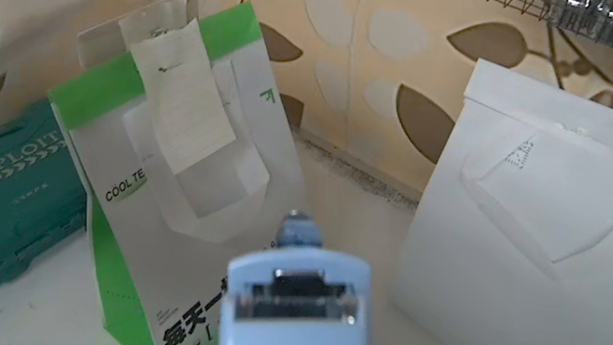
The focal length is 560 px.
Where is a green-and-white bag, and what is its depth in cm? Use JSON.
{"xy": [170, 222], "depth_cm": 47.4}
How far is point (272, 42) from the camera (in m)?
0.762
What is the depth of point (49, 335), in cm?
55.1
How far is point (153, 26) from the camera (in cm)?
49.2
